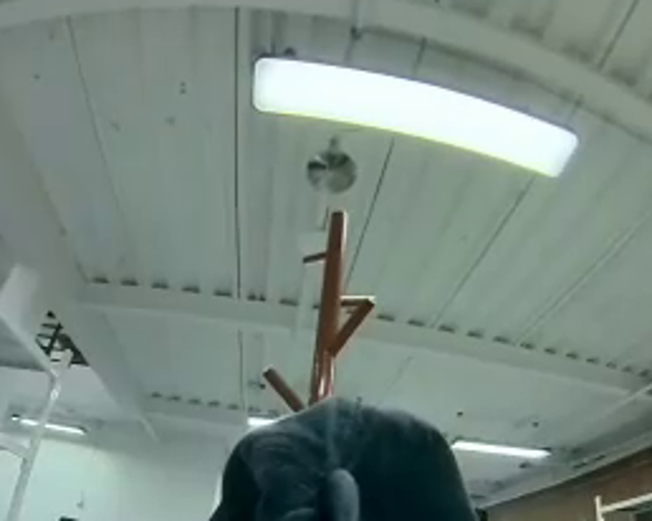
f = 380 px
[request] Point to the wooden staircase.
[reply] Not in frame
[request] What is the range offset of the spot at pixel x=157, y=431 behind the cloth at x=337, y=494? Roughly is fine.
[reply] 4.1 m
